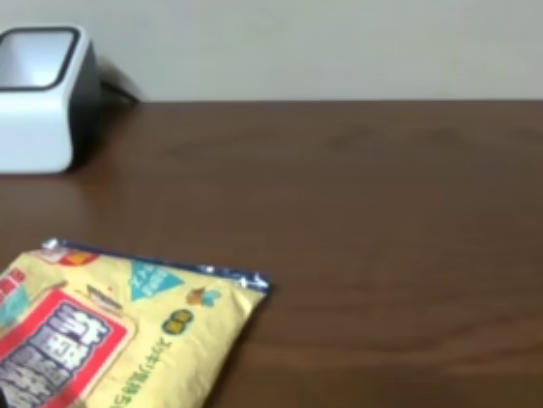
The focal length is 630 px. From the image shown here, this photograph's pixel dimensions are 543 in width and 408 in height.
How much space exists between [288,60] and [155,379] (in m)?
0.39

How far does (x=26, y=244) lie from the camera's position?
0.43 metres

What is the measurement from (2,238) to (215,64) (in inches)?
10.30

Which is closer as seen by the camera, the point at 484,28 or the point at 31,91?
the point at 31,91

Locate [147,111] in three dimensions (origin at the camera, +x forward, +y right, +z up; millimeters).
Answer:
(606, -116, 89)

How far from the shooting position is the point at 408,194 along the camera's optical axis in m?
0.46

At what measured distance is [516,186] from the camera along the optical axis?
0.46 metres

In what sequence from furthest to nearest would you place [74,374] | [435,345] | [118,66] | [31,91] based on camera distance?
[118,66] > [31,91] > [435,345] > [74,374]

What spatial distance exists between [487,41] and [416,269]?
0.954ft

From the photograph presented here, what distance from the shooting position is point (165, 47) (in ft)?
1.96

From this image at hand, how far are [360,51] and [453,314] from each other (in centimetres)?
31.5

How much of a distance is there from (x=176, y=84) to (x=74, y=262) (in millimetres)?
322

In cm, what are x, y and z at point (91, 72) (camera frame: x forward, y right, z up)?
(55.0, -15.3, 11.3)

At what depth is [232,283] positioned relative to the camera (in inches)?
13.68

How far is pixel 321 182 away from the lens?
1.561 ft

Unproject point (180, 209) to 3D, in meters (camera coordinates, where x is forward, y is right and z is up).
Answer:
(0.454, -0.064, -0.004)

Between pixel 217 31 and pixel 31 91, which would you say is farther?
pixel 217 31

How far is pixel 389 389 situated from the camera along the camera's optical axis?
30.3 centimetres

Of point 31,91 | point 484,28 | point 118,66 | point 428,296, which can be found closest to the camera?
point 428,296

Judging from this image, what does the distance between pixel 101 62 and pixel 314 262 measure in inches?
13.18

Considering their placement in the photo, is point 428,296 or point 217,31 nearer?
point 428,296

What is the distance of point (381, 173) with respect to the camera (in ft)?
1.58

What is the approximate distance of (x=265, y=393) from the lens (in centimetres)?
30.7
